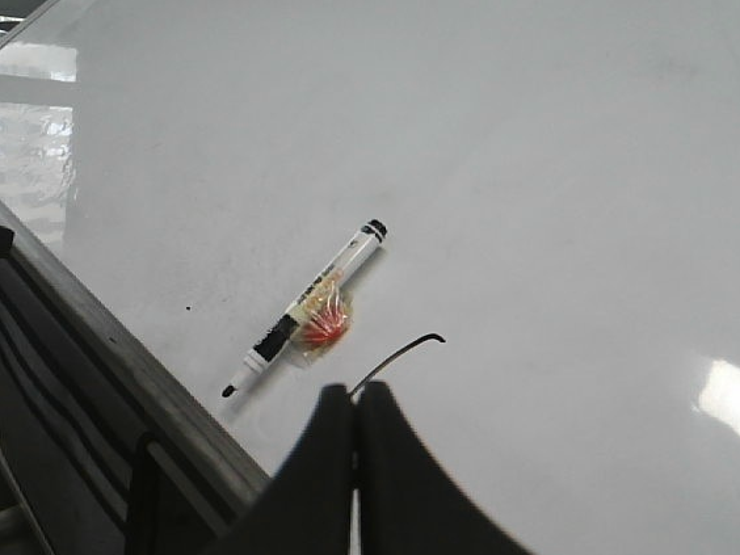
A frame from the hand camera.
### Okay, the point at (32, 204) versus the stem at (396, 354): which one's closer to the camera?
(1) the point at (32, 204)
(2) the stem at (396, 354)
2

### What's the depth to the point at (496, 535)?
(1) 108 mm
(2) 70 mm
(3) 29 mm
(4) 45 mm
2

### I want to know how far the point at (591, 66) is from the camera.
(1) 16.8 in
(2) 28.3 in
1

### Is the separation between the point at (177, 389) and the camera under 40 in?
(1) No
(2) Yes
2

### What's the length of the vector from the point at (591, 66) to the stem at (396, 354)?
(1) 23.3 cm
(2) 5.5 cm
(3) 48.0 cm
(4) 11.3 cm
1

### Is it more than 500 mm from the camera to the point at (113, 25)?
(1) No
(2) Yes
2

